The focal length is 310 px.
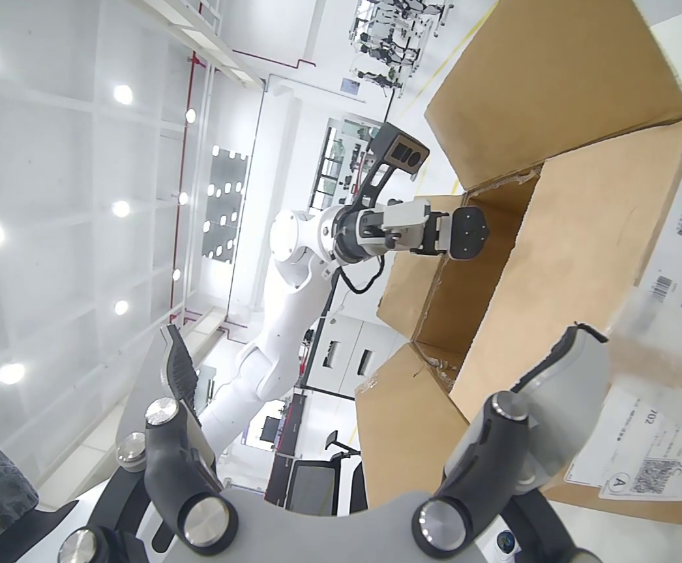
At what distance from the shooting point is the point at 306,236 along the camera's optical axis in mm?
422

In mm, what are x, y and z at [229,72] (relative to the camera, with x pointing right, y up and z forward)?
(-1632, 2997, 4586)

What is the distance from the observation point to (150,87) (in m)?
3.978

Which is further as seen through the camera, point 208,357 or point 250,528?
point 208,357

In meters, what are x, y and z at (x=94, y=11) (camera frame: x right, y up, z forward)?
(-2.511, 2.770, 3.013)

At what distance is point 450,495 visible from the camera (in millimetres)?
61

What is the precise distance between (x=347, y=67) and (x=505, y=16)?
5100 mm

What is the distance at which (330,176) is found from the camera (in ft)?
16.408

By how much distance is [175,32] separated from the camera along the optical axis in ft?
12.070

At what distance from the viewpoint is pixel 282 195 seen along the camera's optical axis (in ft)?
17.061

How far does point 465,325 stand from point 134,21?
4.995 m

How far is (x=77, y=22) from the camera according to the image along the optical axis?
289.9 cm

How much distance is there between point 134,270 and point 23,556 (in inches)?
198.36

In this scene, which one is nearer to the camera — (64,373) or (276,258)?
(276,258)

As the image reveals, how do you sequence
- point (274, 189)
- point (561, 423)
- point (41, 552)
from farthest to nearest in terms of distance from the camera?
point (274, 189)
point (41, 552)
point (561, 423)

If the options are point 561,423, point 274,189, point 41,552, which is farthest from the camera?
point 274,189

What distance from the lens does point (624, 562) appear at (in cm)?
24.6

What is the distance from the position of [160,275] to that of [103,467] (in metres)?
2.786

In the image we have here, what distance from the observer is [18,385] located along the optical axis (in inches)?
128.47

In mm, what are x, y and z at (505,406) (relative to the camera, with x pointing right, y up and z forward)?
(39, -31, 75)

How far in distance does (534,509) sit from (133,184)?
518.4 cm

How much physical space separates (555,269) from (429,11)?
4.621 m

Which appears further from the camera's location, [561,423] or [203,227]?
[203,227]
